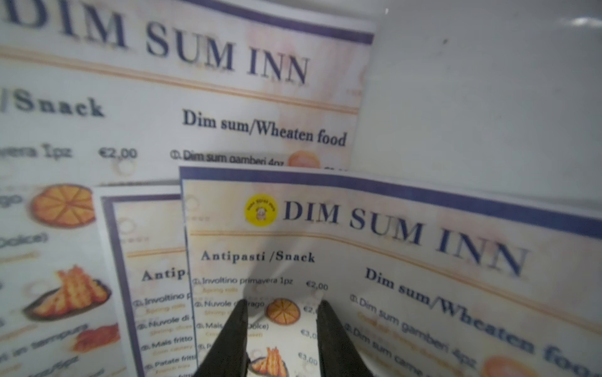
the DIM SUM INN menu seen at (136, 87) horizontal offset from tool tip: left 4.5 cm
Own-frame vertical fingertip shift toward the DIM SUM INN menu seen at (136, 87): up
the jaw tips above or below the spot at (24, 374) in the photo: above
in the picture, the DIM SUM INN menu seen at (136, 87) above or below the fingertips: above
